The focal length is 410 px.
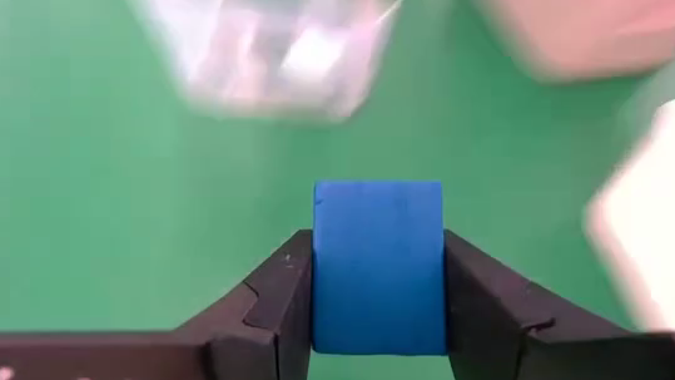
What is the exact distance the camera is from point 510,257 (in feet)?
0.71

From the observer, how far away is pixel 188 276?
20.1 cm

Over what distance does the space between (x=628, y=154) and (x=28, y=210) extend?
359mm

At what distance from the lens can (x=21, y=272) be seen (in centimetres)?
19.5

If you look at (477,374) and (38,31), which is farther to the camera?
(38,31)

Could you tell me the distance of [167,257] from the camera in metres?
0.20

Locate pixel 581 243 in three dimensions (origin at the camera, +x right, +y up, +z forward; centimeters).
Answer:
(13.6, -3.0, 22.6)

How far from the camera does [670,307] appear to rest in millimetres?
198

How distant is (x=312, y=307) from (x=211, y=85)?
20.3cm

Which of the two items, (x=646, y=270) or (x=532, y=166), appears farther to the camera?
(x=532, y=166)

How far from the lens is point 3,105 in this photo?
0.24 m

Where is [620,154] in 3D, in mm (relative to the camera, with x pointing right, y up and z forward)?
(184, 23, 263)

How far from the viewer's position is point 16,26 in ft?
0.92

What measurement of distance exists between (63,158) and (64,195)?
0.083 ft

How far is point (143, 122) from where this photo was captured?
0.25m

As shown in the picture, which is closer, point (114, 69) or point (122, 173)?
point (122, 173)

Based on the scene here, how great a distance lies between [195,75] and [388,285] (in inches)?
8.22

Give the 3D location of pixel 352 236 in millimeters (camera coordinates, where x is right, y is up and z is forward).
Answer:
(3, -10, 91)

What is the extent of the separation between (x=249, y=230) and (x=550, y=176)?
183mm

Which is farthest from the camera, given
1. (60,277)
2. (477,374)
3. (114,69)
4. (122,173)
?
(114,69)

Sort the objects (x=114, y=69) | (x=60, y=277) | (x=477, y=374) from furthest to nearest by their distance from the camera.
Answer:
(x=114, y=69) > (x=60, y=277) > (x=477, y=374)

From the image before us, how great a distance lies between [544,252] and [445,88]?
12.9cm

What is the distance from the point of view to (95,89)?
0.846 feet
